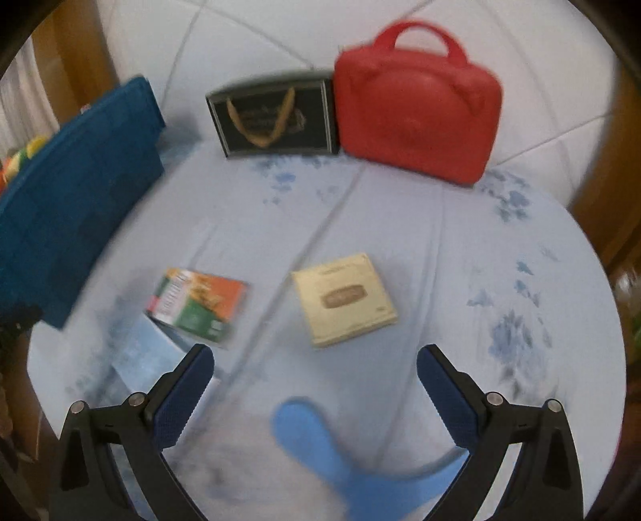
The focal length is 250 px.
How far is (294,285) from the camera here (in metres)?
0.317

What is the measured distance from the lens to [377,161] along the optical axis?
0.439 meters

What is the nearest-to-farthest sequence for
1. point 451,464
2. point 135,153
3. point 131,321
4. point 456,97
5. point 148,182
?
1. point 451,464
2. point 456,97
3. point 131,321
4. point 135,153
5. point 148,182

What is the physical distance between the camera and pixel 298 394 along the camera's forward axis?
240 mm

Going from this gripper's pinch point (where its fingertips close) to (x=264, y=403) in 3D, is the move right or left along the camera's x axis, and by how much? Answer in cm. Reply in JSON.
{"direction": "left", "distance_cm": 5.6}

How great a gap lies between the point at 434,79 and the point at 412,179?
0.198 m

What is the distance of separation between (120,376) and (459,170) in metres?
0.650

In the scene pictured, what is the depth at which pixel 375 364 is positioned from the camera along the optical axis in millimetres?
250

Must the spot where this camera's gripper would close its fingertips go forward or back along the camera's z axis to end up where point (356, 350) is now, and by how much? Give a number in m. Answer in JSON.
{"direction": "forward", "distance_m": 0.131}

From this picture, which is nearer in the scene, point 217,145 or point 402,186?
point 402,186

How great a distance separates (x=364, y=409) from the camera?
224 millimetres

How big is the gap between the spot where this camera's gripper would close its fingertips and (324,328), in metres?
0.143

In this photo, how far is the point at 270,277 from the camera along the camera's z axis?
1.072 ft

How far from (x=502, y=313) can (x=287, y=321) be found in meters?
0.283

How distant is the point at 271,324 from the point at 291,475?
0.179m

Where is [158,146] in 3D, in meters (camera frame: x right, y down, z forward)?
(-0.598, -0.486, 0.713)

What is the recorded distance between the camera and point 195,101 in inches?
21.33

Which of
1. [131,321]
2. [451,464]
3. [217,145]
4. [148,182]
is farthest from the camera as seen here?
[217,145]

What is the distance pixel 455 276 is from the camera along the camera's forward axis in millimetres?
295

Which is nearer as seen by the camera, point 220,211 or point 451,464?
point 451,464

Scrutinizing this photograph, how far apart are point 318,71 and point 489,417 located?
1.838ft

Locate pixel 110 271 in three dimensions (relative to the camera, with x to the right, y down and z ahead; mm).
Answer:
(-426, -5, 384)

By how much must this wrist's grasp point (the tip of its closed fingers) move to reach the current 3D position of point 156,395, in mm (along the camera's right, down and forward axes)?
(-56, 6, -64)

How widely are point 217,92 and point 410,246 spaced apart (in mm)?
489

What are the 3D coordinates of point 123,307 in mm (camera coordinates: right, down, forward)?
(-333, 58, 330)

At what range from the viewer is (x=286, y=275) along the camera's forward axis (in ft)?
1.071

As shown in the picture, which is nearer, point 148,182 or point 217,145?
point 148,182
